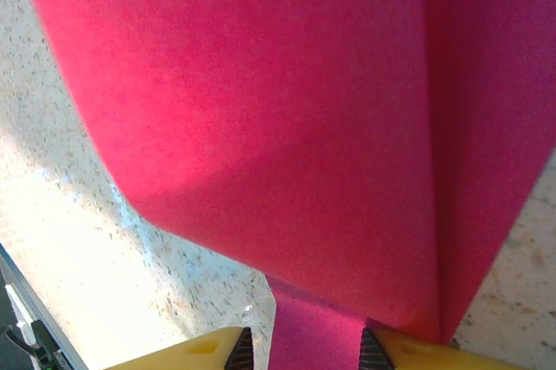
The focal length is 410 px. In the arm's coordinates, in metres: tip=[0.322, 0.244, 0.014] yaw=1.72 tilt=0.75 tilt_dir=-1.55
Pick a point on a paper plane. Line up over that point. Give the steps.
Paper plane: pixel (281, 119)
Going straight down, the gripper lands at: (329, 331)
Offset right in the picture ~ -0.011 m
Offset up in the picture ~ 0.050 m
Picture right, in the arm's axes = (cos(yaw), sin(yaw)) = (cos(1.72), sin(1.72)) = (-0.149, 0.989)
Picture up, in the arm's axes = (-sin(yaw), cos(yaw)) = (-0.989, -0.149)
Move = offset right * picture right + offset up * picture up = -0.011 * (-0.149, 0.989) + 0.050 * (-0.989, -0.149) = (-0.048, -0.018) m
New position = tip + move = (0.322, 0.244) + (-0.048, -0.018) = (0.274, 0.226) m
Length of the move = sqrt((-0.048)**2 + (-0.018)**2) = 0.051 m
Lined up already (within 0.02 m)? 0.051 >= 0.02, so no
